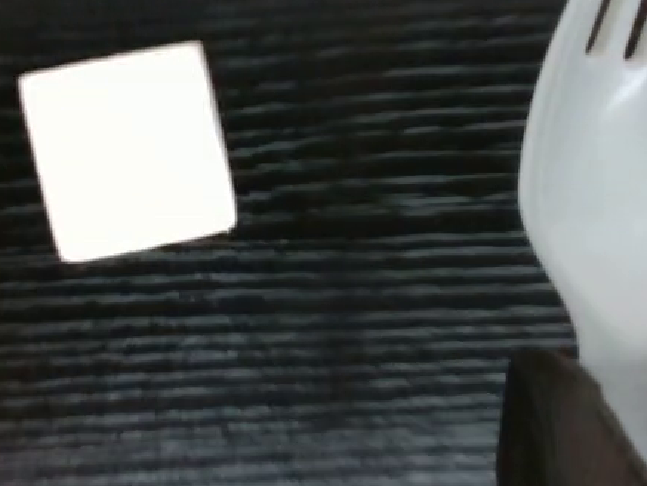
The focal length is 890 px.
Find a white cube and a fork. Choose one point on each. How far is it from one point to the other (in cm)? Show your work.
White cube: at (126, 151), depth ≈ 17.6 cm
Fork: at (622, 169), depth ≈ 12.1 cm
Offset in the image plane ≈ 7.6 cm
Depth offset = 17.6 − 12.1 = 5.5 cm
Straight-line distance = √(offset in the image plane² + depth offset²) = √(7.6² + 5.5²) = 9.4 cm
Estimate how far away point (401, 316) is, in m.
0.220
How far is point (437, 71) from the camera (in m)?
0.214
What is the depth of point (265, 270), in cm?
21.4
